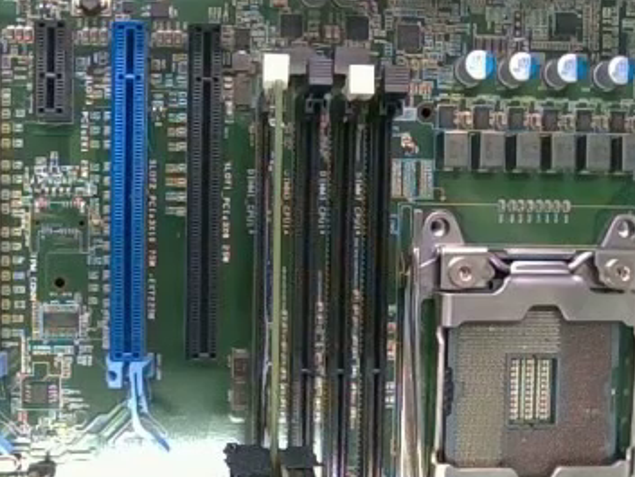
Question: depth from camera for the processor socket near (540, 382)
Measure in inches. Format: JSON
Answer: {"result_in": 8.4}

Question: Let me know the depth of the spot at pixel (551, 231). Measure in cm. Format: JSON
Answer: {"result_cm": 21.5}

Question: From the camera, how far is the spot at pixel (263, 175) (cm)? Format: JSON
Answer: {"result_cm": 20.0}

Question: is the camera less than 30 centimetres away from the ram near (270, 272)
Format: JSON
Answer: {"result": true}

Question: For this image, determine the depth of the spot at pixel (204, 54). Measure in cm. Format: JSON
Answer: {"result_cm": 19.2}

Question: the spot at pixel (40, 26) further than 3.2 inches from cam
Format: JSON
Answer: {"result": true}

